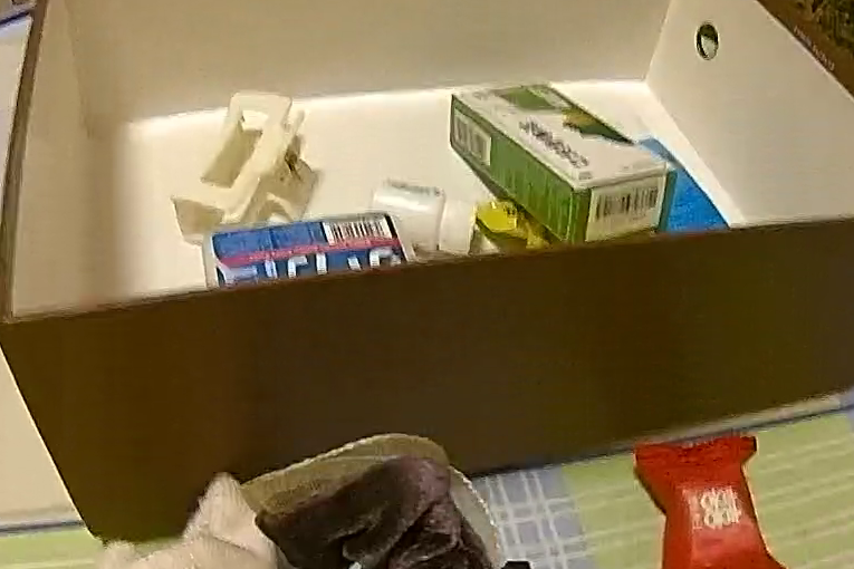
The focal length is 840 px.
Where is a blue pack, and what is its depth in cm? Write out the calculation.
Location: (306, 250)
Edges: (212, 260), (400, 237)
Span in the image = √((400 - 212)² + (260 - 237)²) = 189 px
Physical span ≈ 7.7 cm
Distance from the camera = focal length · physical span / span in the image = 840 · 7.7 / 189 = 34.2 cm
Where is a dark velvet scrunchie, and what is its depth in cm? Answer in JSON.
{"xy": [412, 562], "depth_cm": 13.3}
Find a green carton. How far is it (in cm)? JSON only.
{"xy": [563, 161], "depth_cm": 35.2}
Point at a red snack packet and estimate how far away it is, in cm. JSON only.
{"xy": [713, 529], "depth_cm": 28.8}
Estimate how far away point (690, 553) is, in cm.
28.7
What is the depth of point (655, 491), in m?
0.309
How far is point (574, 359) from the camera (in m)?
0.267
